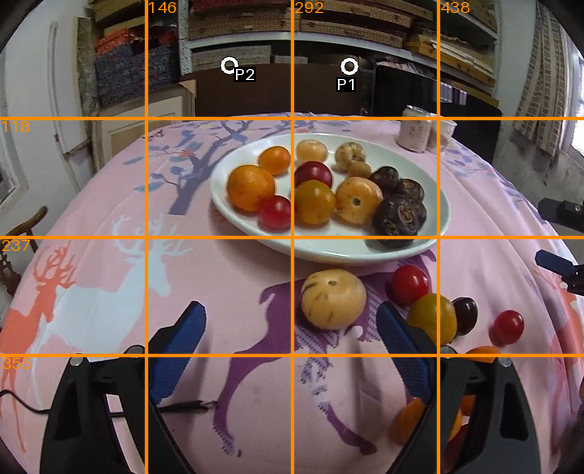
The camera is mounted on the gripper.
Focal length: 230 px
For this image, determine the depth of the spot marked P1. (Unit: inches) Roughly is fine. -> 36 inches.
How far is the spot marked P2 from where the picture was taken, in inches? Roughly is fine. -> 35 inches.
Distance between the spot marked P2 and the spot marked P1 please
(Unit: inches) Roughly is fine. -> 24 inches.
